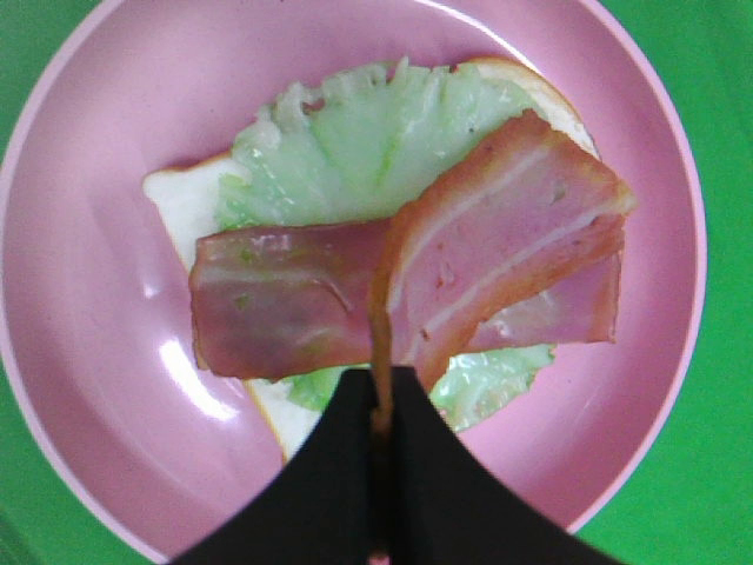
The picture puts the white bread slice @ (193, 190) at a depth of 0.17 m.
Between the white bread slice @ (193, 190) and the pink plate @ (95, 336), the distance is 0.06 m.
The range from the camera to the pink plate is 0.18 m.
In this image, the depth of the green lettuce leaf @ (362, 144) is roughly 0.17 m.
